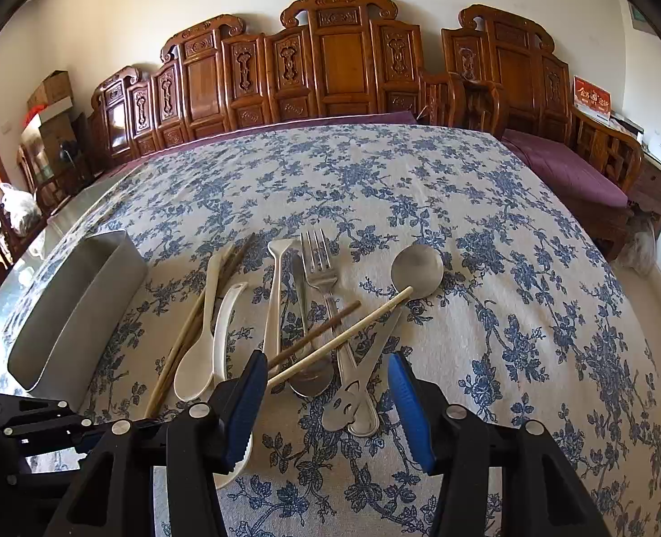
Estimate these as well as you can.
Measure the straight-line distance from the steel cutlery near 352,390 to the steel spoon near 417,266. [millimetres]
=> Somewhere around 111 mm.
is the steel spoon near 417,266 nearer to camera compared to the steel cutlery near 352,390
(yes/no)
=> No
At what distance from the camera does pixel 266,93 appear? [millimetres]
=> I'd say 1090 mm.
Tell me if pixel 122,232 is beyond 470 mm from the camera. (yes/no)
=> No
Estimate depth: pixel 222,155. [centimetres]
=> I'd say 53.4 cm.
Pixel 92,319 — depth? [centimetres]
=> It's roughly 18.4 cm from the lens.
